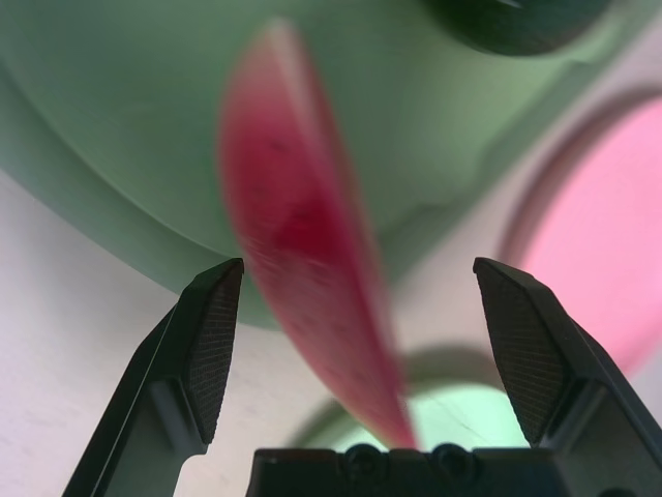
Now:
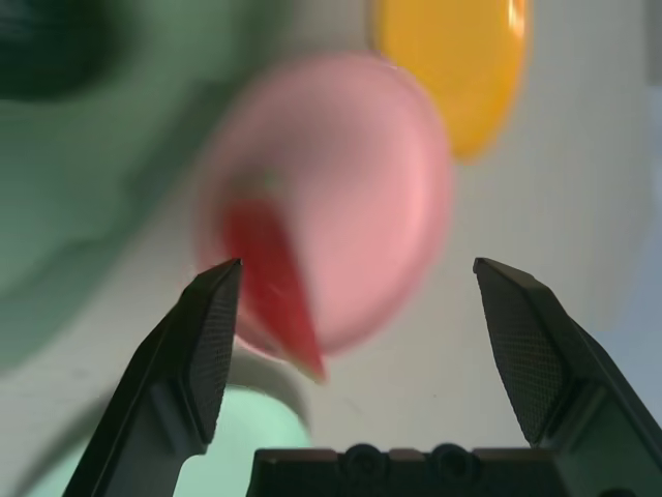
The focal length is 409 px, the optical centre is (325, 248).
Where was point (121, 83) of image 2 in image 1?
[474, 58]
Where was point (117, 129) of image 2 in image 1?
[454, 106]
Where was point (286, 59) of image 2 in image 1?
[617, 58]
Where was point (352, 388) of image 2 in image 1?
hidden
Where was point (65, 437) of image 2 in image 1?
[311, 410]
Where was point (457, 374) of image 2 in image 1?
hidden
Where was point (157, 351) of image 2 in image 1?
on the gripper
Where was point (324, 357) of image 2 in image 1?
hidden
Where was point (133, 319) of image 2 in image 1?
[401, 307]
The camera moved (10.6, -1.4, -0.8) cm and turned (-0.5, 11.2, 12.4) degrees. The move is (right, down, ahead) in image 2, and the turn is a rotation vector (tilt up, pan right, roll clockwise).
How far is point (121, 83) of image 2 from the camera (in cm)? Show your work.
In image 1: (474, 58)
Lens distortion: small
With the camera's turn undone = (474, 58) rotated by (0.5, -11.2, -12.4) degrees = (347, 43)
Parallax in x = 347 - 121 = 226 px
Pixels from centre = 347 - 325 = 22 px
Depth = (focal length * move right - pixels from centre * move ahead) / parallax = (409 * 10.6 - 22 * (-0.8)) / 226 = (4335.4 - (-17.6)) / 226 = 4353 / 226 = 19.3 cm
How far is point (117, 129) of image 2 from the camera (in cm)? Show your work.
In image 1: (454, 106)
Lens distortion: small
With the camera's turn undone = (454, 106) rotated by (0.5, -11.2, -12.4) degrees = (339, 92)
Parallax in x = 339 - 117 = 222 px
Pixels from centre = 339 - 325 = 14 px
Depth = (focal length * move right - pixels from centre * move ahead) / parallax = (409 * 10.6 - 14 * (-0.8)) / 222 = (4335.4 - (-11.2)) / 222 = 4346.6 / 222 = 19.6 cm
